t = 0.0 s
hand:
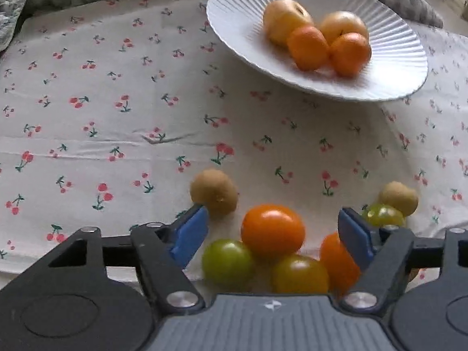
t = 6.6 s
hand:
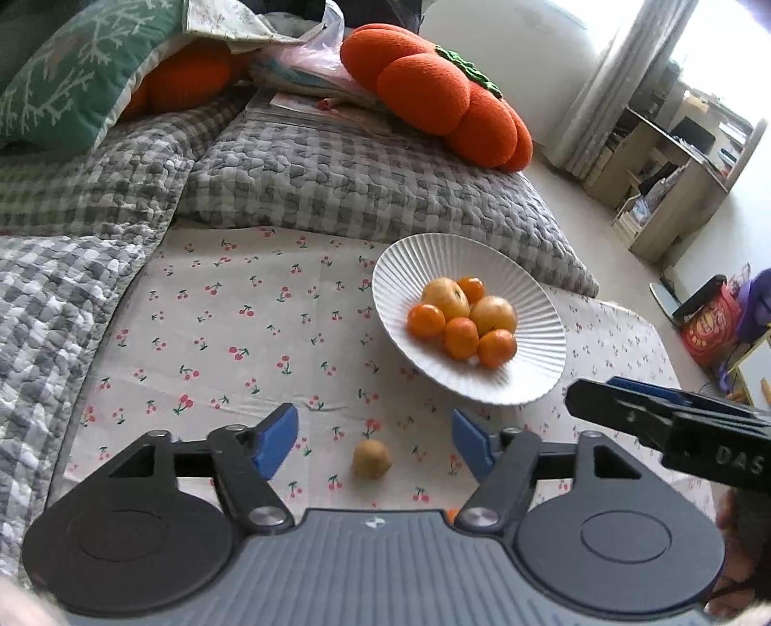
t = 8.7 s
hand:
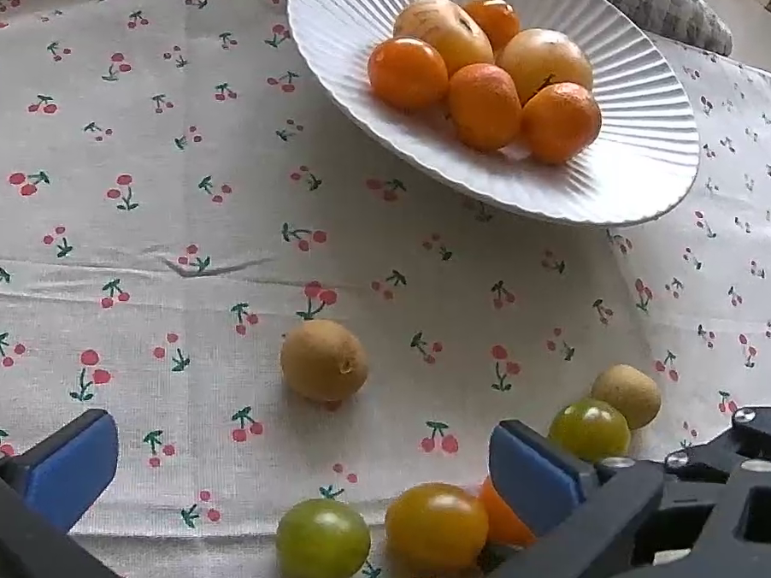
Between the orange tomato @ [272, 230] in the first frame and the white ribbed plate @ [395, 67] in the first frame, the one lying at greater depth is the white ribbed plate.
